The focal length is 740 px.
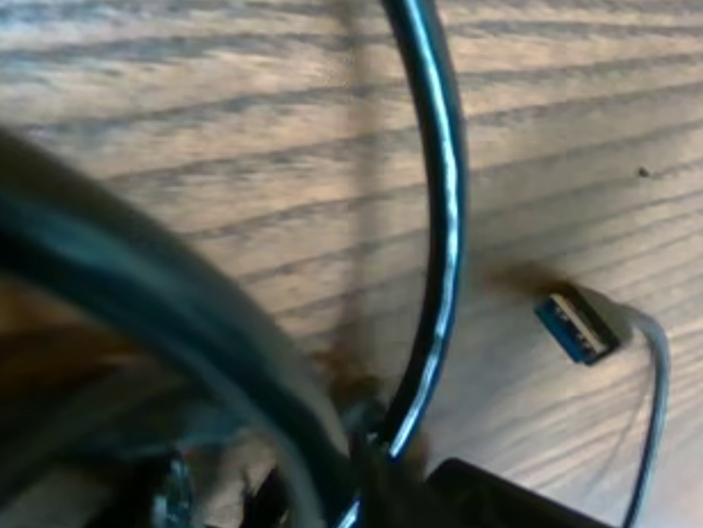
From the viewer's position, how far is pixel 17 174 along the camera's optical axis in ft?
0.193

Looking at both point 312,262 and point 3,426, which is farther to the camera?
point 312,262

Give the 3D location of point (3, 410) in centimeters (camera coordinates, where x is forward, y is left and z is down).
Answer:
(7.1, 3.5, 1.5)

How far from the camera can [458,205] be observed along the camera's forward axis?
0.096m

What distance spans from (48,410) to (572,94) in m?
0.090

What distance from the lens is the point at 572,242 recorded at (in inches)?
5.82

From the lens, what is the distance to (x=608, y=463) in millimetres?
264

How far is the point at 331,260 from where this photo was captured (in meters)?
0.097

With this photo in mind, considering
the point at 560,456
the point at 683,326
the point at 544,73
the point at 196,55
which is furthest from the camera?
the point at 683,326

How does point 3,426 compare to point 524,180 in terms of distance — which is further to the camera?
point 524,180

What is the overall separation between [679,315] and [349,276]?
0.530 feet

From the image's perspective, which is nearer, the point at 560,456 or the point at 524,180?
the point at 524,180

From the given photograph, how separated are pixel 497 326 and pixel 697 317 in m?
0.132

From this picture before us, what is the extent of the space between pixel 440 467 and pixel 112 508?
0.091m

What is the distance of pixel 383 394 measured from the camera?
0.126 meters

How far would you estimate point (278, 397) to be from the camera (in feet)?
0.296

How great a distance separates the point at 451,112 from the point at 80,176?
0.141 ft

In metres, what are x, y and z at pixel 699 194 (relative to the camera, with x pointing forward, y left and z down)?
(0.187, -0.084, -0.017)

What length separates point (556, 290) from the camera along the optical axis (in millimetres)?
155

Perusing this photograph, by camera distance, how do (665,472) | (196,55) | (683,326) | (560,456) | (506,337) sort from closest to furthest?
1. (196,55)
2. (506,337)
3. (560,456)
4. (683,326)
5. (665,472)

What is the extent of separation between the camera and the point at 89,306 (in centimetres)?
7.0

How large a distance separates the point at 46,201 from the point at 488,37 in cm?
6.1

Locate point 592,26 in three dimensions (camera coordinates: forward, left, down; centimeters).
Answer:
(11.3, -3.6, -3.6)
